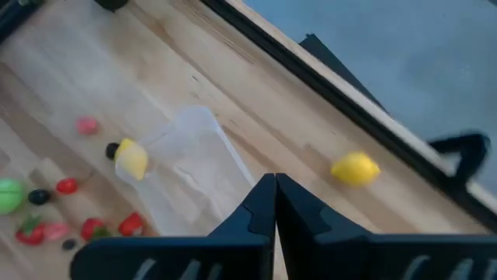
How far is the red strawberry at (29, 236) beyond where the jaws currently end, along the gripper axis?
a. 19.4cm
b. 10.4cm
a
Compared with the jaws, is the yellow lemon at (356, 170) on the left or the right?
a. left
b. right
b
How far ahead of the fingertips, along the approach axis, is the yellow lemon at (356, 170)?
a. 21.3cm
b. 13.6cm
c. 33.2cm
a
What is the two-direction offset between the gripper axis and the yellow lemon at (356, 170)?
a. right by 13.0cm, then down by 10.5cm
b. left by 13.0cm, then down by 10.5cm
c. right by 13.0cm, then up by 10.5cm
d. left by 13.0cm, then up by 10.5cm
a
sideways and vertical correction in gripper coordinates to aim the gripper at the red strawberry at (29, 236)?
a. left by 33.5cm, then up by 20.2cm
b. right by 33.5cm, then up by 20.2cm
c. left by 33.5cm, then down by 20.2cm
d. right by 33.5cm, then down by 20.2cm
c
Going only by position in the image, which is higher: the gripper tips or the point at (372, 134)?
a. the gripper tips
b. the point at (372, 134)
b
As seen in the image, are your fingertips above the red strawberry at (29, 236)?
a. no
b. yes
b
